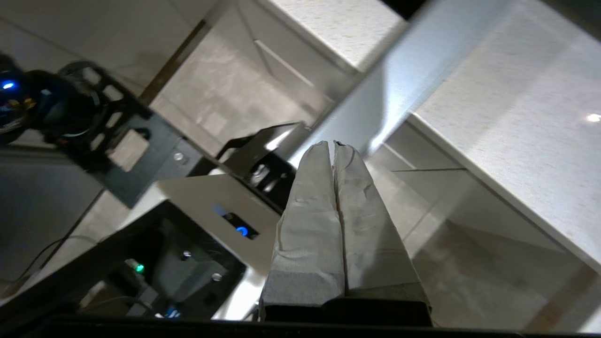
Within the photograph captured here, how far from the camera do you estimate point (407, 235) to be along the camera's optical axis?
4.068 ft

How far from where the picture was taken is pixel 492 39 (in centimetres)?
42.2

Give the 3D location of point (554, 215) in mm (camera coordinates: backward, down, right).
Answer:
(-426, 64, 359)

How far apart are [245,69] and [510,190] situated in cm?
102.6

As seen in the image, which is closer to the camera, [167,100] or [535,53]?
[535,53]

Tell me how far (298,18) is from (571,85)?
39.6 cm

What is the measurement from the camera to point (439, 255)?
1.229 meters

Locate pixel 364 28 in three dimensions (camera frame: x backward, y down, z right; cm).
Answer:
(-43.6, -20.6, 8.9)

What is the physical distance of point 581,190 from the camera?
0.420 m

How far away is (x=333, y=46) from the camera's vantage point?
44.4 centimetres

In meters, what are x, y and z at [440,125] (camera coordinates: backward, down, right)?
(-0.436, -0.065, 0.200)

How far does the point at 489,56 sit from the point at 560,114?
0.421ft

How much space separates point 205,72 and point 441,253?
1205mm

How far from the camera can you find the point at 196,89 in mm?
1231

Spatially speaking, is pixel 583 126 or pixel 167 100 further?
pixel 167 100

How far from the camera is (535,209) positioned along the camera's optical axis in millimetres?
429

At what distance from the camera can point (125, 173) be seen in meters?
0.474

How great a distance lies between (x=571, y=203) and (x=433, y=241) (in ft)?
2.807

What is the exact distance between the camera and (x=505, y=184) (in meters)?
0.431

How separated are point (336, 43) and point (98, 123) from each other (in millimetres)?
386

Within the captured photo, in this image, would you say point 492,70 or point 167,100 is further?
point 167,100
